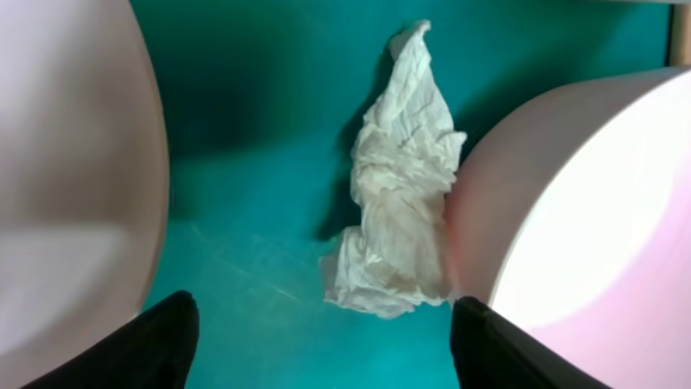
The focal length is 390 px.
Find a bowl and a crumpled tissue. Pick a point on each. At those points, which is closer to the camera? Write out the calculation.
Bowl: at (588, 198), depth ~ 14.0 cm
Crumpled tissue: at (397, 186), depth ~ 10.9 cm
Comparison: 10.9 < 14.0
Closer: crumpled tissue
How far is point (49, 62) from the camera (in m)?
0.090
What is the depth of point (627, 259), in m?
0.154
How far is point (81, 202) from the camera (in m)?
0.103
